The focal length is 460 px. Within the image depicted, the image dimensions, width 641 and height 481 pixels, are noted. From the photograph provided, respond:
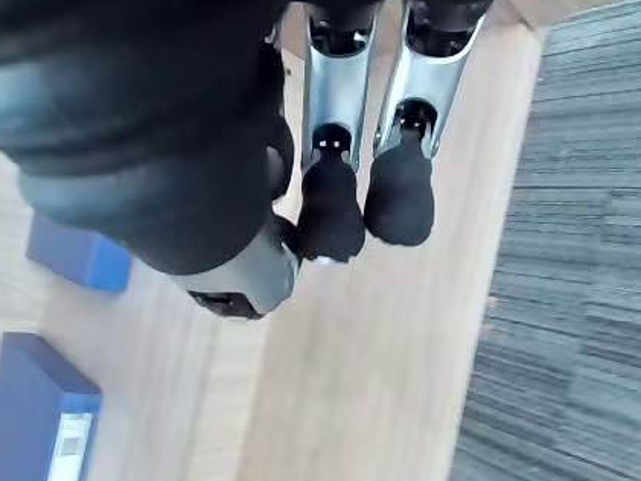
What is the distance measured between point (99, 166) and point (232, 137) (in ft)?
0.07

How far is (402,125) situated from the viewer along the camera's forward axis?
12.7cm

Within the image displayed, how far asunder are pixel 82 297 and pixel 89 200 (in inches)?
17.96

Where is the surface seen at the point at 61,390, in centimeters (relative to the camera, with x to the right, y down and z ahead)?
(-22.7, 13.2, 37.3)

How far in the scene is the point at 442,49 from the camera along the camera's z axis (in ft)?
0.37

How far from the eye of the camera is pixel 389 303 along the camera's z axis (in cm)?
64.5

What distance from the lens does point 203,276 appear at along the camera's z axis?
0.279 feet

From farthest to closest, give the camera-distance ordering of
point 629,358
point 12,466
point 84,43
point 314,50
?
point 629,358
point 12,466
point 314,50
point 84,43

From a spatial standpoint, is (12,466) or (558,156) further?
(558,156)

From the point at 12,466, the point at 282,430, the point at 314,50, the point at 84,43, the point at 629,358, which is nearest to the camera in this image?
the point at 84,43

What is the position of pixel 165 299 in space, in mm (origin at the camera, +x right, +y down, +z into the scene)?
(-125, 47, 352)

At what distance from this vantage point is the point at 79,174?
0.06 meters

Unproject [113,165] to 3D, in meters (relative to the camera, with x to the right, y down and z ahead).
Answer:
(-0.029, -0.011, 0.061)

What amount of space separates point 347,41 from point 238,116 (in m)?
0.06

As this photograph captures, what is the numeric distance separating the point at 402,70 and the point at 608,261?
527 millimetres

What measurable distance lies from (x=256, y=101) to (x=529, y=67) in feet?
2.12

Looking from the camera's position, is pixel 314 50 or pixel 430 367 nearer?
pixel 314 50

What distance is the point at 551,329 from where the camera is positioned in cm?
57.9

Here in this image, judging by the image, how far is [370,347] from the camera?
25.68 inches

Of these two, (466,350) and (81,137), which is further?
(466,350)

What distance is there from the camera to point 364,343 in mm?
658

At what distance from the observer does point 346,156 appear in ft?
0.43

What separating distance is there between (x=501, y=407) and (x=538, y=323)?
0.11 m
